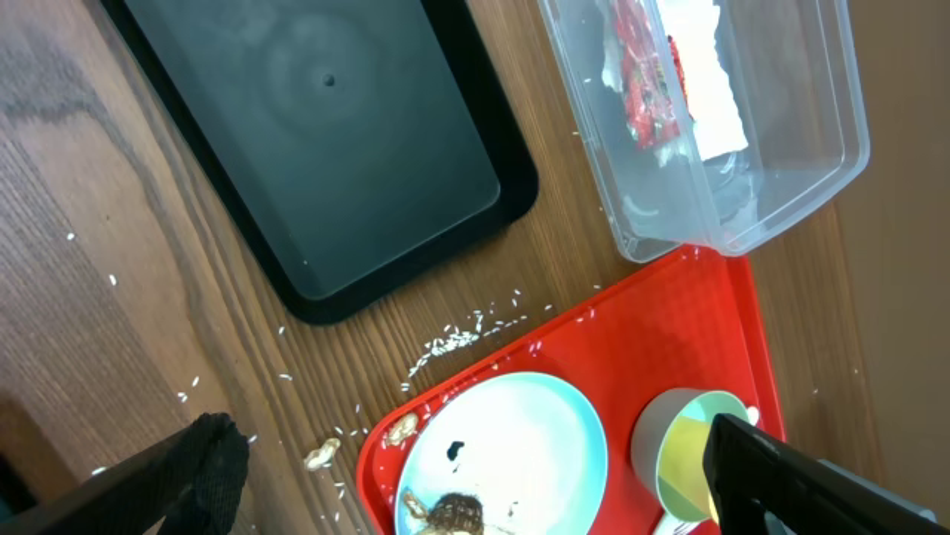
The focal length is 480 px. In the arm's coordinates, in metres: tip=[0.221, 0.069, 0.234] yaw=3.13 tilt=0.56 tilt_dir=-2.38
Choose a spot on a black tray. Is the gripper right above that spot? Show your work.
Black tray: at (324, 287)
Where the gripper would land: (320, 292)
Offset right in the picture ≈ 0.003 m
Offset up in the picture ≈ 0.003 m
Picture right, in the arm's axes = (cos(yaw), sin(yaw)) = (cos(3.13), sin(3.13)) = (-1.000, 0.012)
Picture up, in the arm's axes = (-sin(yaw), cos(yaw)) = (-0.012, -1.000)
Move = offset right × picture right + offset up × picture up = 0.003 × (-1.000, 0.012) + 0.003 × (-0.012, -1.000) = (-0.003, -0.003) m
Goal = tip + move = (0.221, 0.069) + (-0.003, -0.003) = (0.218, 0.066) m
Length of the move = √((-0.003)² + (-0.003)²) = 0.004 m
Lined up (within 0.02 m)? 0.004 < 0.02, so yes
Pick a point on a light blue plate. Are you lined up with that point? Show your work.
Light blue plate: at (529, 465)
Where the gripper would land: (320, 292)
Offset right in the picture ≈ 0.160 m
Offset up in the picture ≈ -0.148 m
Picture right, in the arm's axes = (cos(yaw), sin(yaw)) = (cos(3.13), sin(3.13)) = (-1.000, 0.012)
Picture up, in the arm's axes = (-sin(yaw), cos(yaw)) = (-0.012, -1.000)
Move = offset right × picture right + offset up × picture up = 0.160 × (-1.000, 0.012) + (-0.148) × (-0.012, -1.000) = (-0.158, 0.150) m
Goal = tip + move = (0.221, 0.069) + (-0.158, 0.150) = (0.063, 0.219) m
Length of the move = √((-0.158)² + 0.150²) = 0.218 m
Lined up (within 0.02 m)? 0.218 ≥ 0.02, so no
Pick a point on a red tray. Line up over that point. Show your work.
Red tray: at (664, 333)
Where the gripper would land: (320, 292)
Offset right in the picture ≈ 0.307 m
Offset up in the picture ≈ -0.051 m
Picture right, in the arm's axes = (cos(yaw), sin(yaw)) = (cos(3.13), sin(3.13)) = (-1.000, 0.012)
Picture up, in the arm's axes = (-sin(yaw), cos(yaw)) = (-0.012, -1.000)
Move = offset right × picture right + offset up × picture up = 0.307 × (-1.000, 0.012) + (-0.051) × (-0.012, -1.000) = (-0.306, 0.055) m
Goal = tip + move = (0.221, 0.069) + (-0.306, 0.055) = (-0.085, 0.124) m
Length of the move = √((-0.306)² + 0.055²) = 0.311 m
Lined up before moving (within 0.02 m)? 0.311 ≥ 0.02, so no
